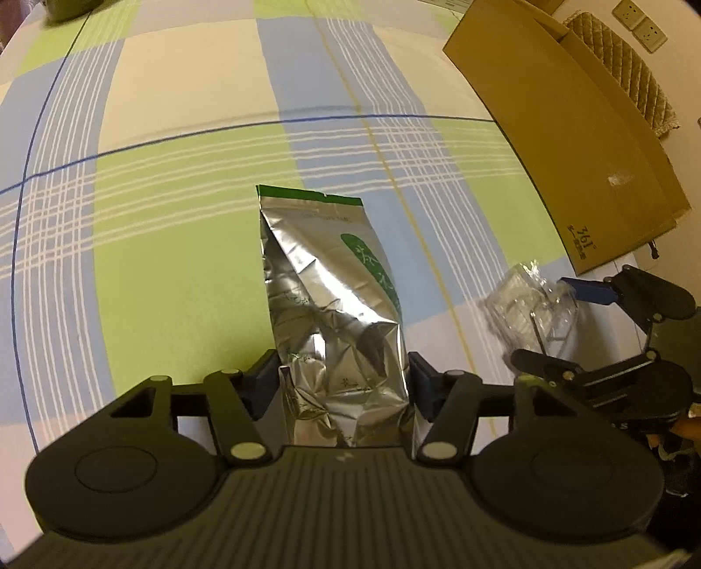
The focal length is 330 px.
- foreground pick, pixel (483, 243) vs pixel (88, 221): Pixel (88, 221).
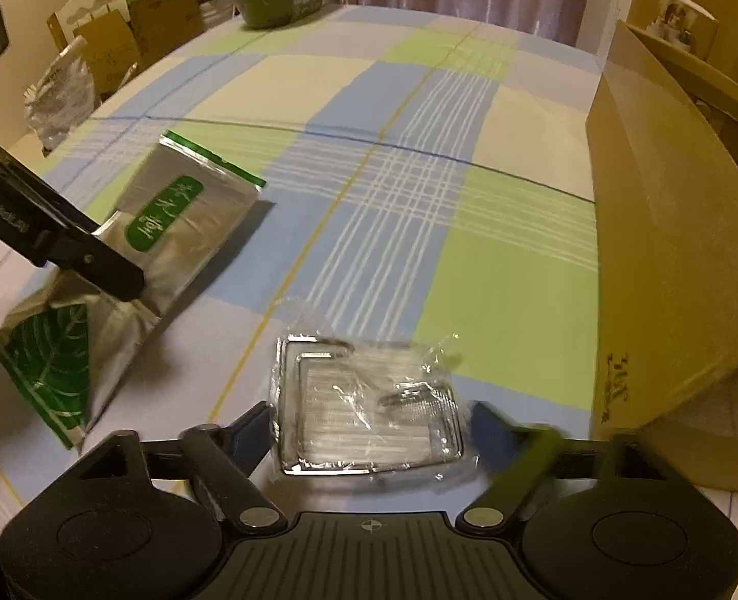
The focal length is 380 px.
- foreground pick, pixel (571, 268) vs pixel (185, 74): Pixel (571, 268).
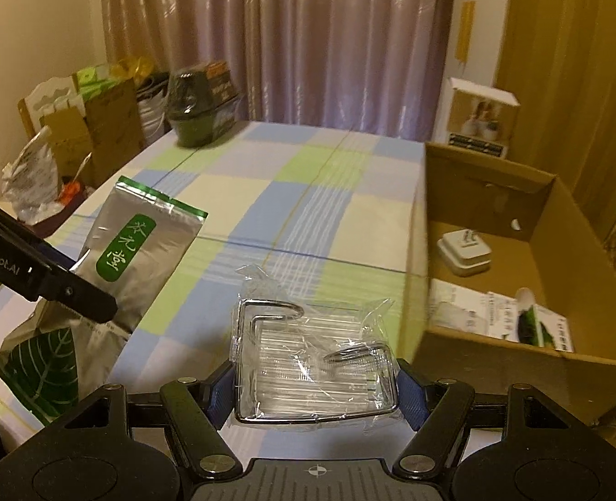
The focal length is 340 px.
- foreground pick, pixel (381, 34) vs pixel (532, 170): Pixel (532, 170).
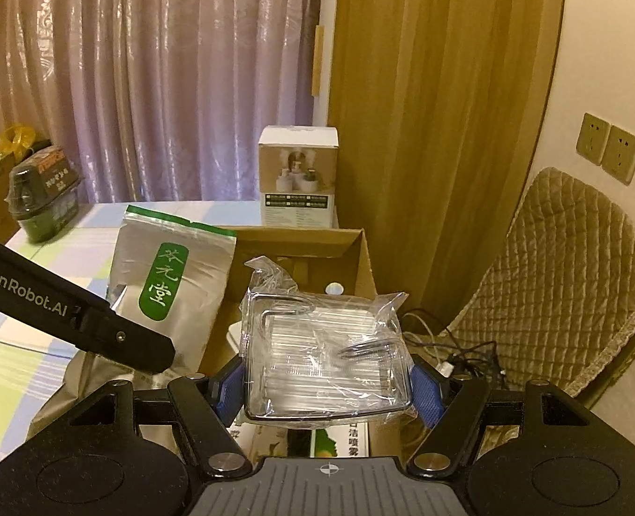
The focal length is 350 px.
- foreground pick, pixel (308, 14) vs pixel (384, 437): Pixel (384, 437).
